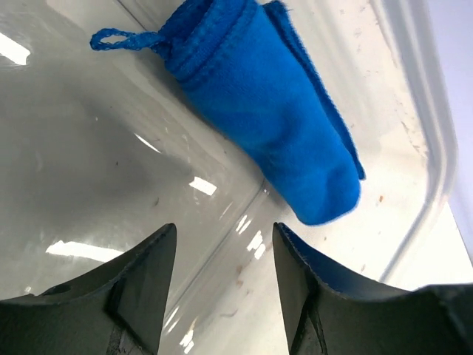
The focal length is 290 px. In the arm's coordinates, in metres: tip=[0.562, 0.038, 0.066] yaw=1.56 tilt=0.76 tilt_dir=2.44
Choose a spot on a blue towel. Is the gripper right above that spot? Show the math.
Blue towel: at (237, 58)
Going straight down, the gripper lands at: (190, 200)
Error right in the picture: about 0.004 m
Error up in the picture: about 0.081 m
Picture right, in the arm's axes = (cos(yaw), sin(yaw)) = (cos(1.56), sin(1.56)) = (0.011, 1.000)
Picture up, in the arm's axes = (-sin(yaw), cos(yaw)) = (-1.000, 0.011)
Move = error right * picture right + error up * picture up = 0.004 * (0.011, 1.000) + 0.081 * (-1.000, 0.011) = (-0.081, 0.005) m
Target = tip + move = (0.562, 0.038) + (-0.081, 0.005) = (0.481, 0.043) m
Length of the move = sqrt((-0.081)^2 + 0.005^2) = 0.081 m
Lined up (within 0.02 m)? 0.081 >= 0.02, so no
